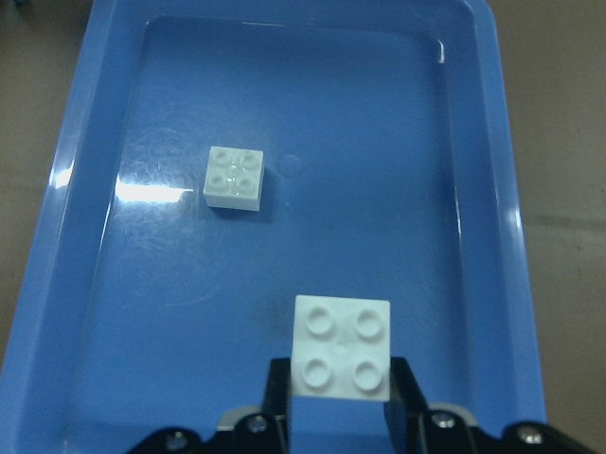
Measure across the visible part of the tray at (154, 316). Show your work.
Actual span: about 26.5 cm
Edges: (38, 227), (521, 227)
Apparent span = 521 - 38 = 483 px
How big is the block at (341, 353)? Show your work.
Actual span: about 3.1 cm
Edges: (338, 397), (345, 298)
Apparent span = sqrt((345 - 338)^2 + (397 - 298)^2) = 99 px
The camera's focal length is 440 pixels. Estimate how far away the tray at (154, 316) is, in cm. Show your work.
Distance = focal length * actual span / apparent span = 440 * 26.5 / 483 = 24.1 cm
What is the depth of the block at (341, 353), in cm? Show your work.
Distance = focal length * actual span / apparent span = 440 * 3.1 / 99 = 13.8 cm
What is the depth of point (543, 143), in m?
0.31
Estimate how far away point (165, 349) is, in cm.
24.2
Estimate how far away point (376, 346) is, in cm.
14.1
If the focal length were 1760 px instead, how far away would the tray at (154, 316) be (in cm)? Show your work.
Distance = focal length * actual span / apparent span = 1760 * 26.5 / 483 = 96.6 cm
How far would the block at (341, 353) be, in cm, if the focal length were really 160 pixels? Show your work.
Distance = focal length * actual span / apparent span = 160 * 3.1 / 99 = 5.0 cm
